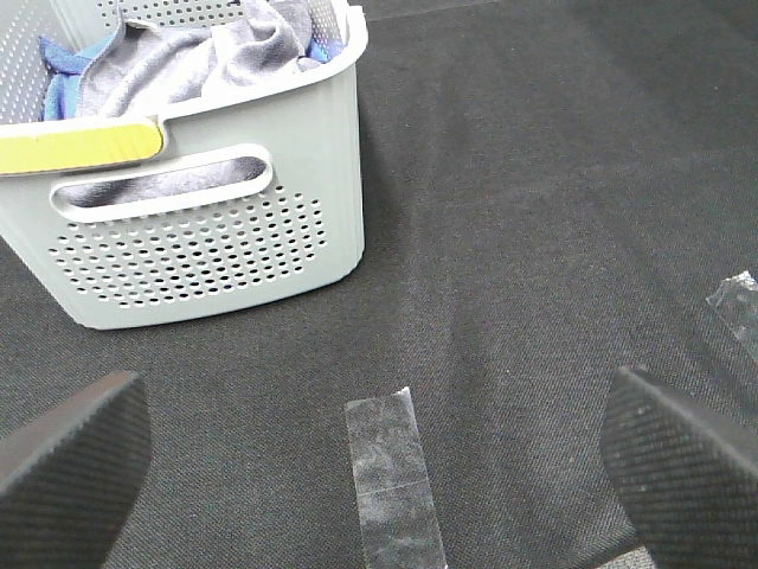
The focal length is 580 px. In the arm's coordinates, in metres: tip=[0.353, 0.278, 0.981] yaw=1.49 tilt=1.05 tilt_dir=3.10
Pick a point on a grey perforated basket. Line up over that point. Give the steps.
Grey perforated basket: at (201, 249)
Spot straight below the gripper: below the picture
Offset right in the picture ≈ -0.123 m
Offset up in the picture ≈ 0.200 m
Picture right, in the arm's axes = (cos(yaw), sin(yaw)) = (cos(1.49), sin(1.49)) = (0.081, 0.997)
Picture up, in the arm's axes = (-sin(yaw), cos(yaw)) = (-0.997, 0.081)
Move = offset right · picture right + offset up · picture up = -0.123 · (0.081, 0.997) + 0.200 · (-0.997, 0.081) = (-0.209, -0.106) m
New position = tip + move = (0.353, 0.278) + (-0.209, -0.106) = (0.144, 0.172) m
Distance to move = √((-0.209)² + (-0.106)²) = 0.234 m
Lined up already (within 0.02 m)? 0.234 ≥ 0.02, so no
